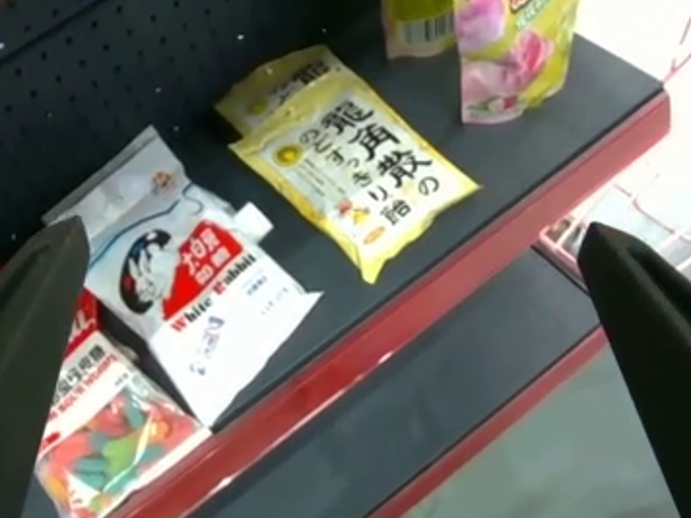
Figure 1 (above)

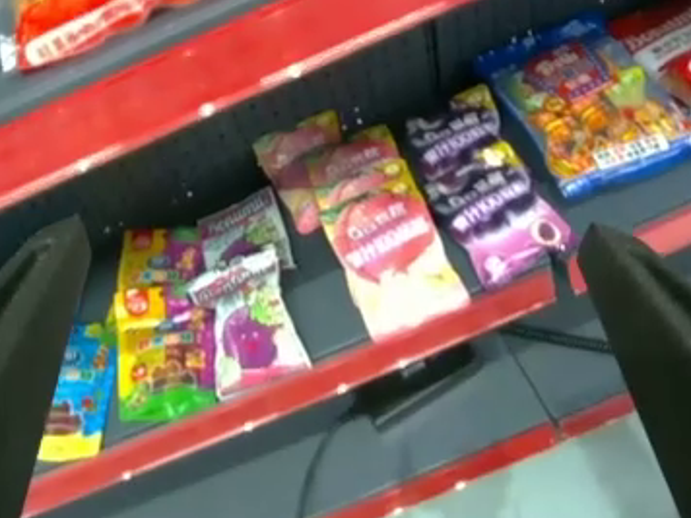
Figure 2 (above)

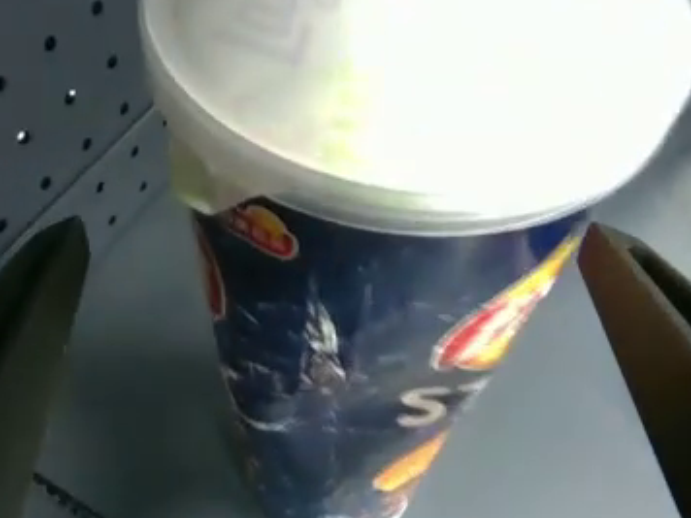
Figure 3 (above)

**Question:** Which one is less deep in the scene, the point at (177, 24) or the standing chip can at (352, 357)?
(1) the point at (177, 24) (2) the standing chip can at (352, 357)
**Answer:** 1

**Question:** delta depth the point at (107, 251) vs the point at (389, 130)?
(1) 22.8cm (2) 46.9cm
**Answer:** 1

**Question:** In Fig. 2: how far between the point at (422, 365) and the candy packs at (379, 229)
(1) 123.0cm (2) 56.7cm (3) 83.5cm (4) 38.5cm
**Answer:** 4

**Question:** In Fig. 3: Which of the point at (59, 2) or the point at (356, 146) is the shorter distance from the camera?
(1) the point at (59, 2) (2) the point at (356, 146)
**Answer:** 2

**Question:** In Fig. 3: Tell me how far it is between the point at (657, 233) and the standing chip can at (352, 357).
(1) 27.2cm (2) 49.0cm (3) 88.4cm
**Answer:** 1

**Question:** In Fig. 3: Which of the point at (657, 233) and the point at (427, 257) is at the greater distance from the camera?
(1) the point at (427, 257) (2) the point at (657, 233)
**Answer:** 2

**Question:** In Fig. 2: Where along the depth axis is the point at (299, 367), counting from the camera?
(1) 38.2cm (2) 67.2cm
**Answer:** 2

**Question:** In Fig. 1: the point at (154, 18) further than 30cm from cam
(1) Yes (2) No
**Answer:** 1

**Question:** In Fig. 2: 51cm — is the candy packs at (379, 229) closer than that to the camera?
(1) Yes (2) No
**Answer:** 2

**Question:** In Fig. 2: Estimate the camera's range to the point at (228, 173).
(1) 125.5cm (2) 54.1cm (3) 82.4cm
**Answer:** 3

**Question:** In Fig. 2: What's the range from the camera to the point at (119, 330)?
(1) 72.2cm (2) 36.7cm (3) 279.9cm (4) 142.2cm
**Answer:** 1

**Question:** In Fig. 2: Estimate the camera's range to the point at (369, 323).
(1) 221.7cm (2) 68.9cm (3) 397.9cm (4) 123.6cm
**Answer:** 2

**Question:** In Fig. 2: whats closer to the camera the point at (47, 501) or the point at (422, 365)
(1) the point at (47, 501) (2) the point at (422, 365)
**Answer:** 1

